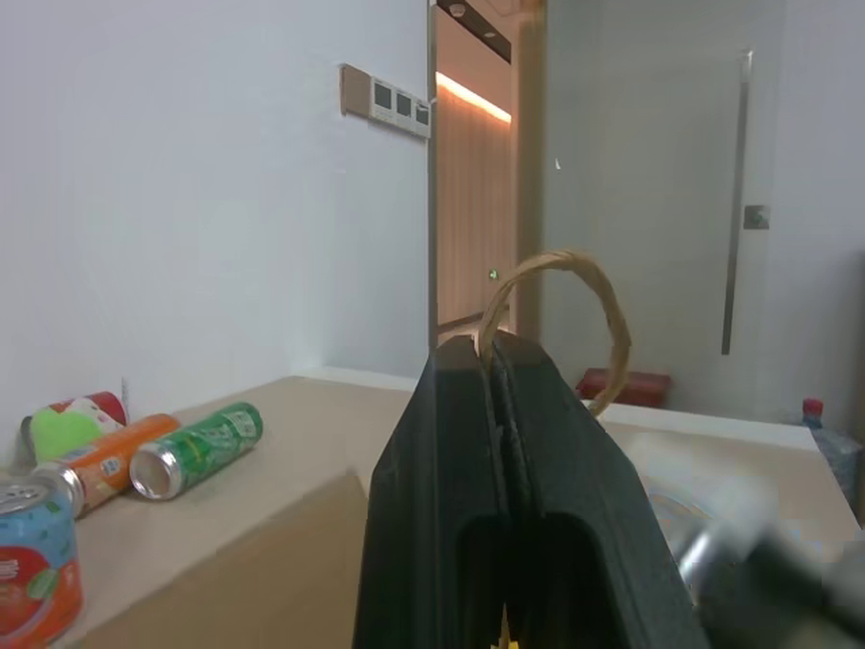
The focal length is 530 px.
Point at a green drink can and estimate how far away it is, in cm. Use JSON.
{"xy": [172, 463], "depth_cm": 48.7}
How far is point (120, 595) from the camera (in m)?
0.358
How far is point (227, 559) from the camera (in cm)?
40.3
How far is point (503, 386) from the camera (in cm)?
7.3
